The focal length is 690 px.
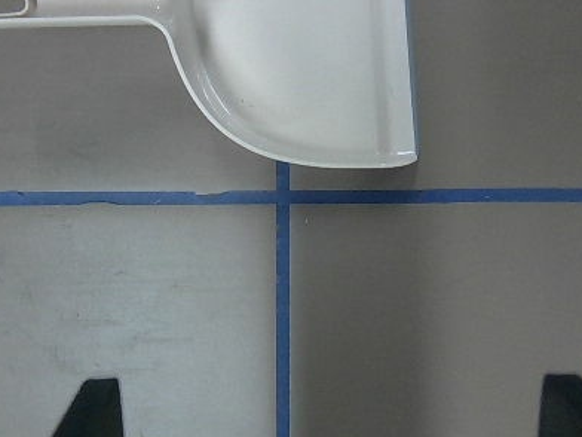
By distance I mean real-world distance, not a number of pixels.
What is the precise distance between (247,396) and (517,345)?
0.203 metres

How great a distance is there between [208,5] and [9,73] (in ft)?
0.514

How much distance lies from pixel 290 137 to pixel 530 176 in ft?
0.605

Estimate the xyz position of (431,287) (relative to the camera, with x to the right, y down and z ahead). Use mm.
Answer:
(103, 51, 509)

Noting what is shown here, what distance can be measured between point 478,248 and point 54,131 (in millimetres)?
324

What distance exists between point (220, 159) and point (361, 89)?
0.375 feet

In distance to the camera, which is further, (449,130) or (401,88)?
(449,130)

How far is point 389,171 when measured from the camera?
502mm

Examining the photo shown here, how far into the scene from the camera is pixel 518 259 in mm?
512

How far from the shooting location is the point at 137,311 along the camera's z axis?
0.500 m

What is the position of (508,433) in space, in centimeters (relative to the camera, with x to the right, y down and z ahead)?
(16.0, 15.8, 50.7)

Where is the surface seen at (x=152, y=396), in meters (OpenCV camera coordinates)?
(-0.102, 0.130, 0.497)

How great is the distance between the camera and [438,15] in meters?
0.499

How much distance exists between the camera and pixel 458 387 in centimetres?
50.7

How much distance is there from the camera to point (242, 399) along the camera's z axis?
500mm

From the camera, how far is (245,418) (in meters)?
0.500

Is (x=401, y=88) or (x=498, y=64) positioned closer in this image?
(x=401, y=88)

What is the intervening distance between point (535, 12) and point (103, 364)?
1.325ft

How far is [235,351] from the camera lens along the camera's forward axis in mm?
501

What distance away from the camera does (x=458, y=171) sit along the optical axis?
51.0 cm
